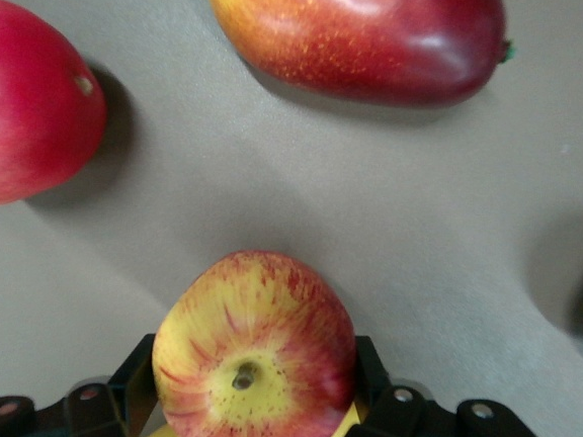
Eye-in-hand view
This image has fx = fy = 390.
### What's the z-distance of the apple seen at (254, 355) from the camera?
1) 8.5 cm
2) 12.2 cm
2) 12.2 cm

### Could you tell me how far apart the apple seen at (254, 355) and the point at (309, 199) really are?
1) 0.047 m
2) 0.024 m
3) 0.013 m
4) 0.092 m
4) 0.092 m

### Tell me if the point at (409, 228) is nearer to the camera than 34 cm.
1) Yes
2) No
1) Yes

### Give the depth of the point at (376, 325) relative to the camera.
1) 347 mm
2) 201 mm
2) 201 mm

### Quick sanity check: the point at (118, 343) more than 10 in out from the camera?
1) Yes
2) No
2) No

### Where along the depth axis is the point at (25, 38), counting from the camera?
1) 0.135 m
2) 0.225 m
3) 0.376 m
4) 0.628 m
1) 0.135 m

